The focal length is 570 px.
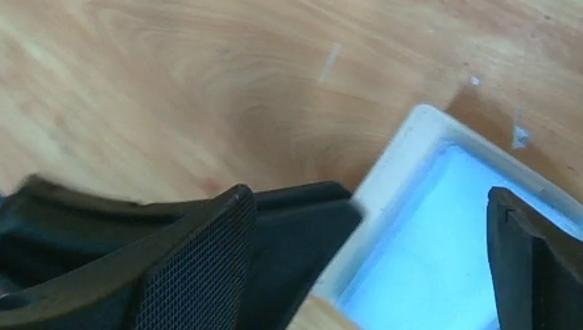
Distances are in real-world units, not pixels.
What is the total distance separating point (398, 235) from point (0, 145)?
327 mm

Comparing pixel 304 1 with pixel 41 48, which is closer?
pixel 304 1

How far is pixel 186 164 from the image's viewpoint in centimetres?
33.2

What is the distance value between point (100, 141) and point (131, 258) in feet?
0.942

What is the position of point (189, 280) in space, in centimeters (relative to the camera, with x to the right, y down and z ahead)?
(-1.7, 2.0, 10.7)

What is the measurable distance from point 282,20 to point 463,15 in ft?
0.298

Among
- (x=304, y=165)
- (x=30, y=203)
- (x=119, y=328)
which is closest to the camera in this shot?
(x=119, y=328)

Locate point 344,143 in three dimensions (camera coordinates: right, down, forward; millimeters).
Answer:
(26, -10, 266)

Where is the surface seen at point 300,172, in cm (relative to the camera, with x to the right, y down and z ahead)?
(0.5, 0.3, 28.5)

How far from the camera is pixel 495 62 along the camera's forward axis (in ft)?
0.703

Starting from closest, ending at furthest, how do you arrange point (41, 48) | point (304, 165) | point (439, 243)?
point (439, 243) → point (304, 165) → point (41, 48)

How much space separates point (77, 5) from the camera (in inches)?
14.14

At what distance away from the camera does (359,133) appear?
0.260 metres

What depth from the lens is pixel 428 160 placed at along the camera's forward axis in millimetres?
213

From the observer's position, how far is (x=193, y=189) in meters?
0.334

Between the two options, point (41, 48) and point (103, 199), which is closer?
point (103, 199)

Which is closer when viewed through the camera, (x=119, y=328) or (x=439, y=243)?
(x=119, y=328)

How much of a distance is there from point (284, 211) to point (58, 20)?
231mm

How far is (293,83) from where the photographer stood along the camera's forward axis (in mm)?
276

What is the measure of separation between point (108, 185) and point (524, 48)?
0.270 meters

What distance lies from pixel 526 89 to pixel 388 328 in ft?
0.382

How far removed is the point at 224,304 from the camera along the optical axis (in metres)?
0.129

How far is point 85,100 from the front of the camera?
374 millimetres
